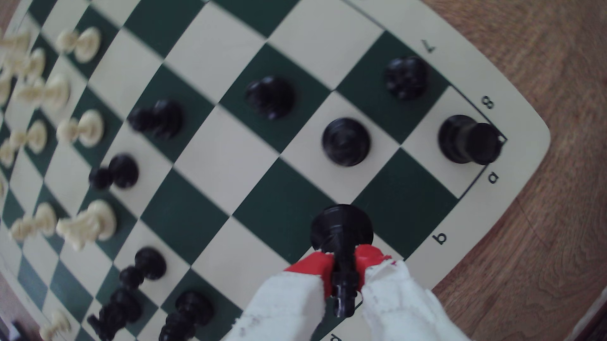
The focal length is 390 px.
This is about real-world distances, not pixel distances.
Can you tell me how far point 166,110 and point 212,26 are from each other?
4.3 centimetres

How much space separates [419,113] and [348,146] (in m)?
0.034

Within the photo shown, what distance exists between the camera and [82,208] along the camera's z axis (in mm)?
180

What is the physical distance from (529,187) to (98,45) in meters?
0.230

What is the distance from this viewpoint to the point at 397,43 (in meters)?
0.155

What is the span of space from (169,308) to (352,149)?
0.126 meters

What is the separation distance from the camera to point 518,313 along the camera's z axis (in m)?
0.175

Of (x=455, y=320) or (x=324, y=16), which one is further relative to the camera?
(x=455, y=320)

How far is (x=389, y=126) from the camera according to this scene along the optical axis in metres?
0.161

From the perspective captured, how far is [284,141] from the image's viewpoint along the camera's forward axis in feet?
0.543

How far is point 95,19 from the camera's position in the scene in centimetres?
16.1

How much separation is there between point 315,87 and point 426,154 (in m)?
0.056

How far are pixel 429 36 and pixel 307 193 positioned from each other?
0.088 metres

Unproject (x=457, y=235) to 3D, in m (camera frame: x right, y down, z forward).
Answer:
(0.063, 0.026, 0.167)

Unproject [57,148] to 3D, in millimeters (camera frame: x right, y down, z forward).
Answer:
(-151, -18, 176)

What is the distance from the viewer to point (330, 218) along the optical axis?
0.418 ft

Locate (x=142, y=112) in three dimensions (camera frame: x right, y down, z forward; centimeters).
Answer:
(-7.1, -2.7, 14.2)

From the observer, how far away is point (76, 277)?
0.188 meters

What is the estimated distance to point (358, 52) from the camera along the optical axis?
0.157 metres

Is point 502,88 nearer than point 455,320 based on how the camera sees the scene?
Yes
